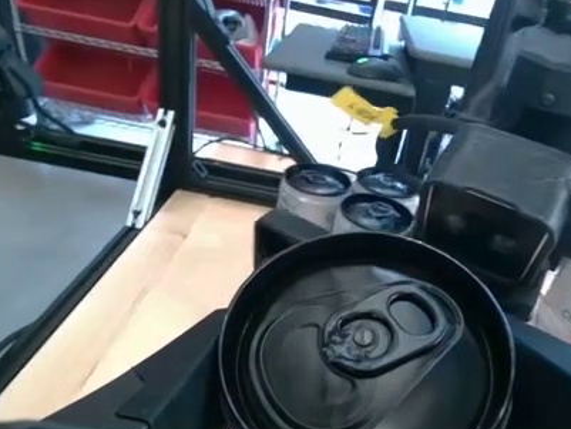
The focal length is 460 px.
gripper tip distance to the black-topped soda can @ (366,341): 0.025 m
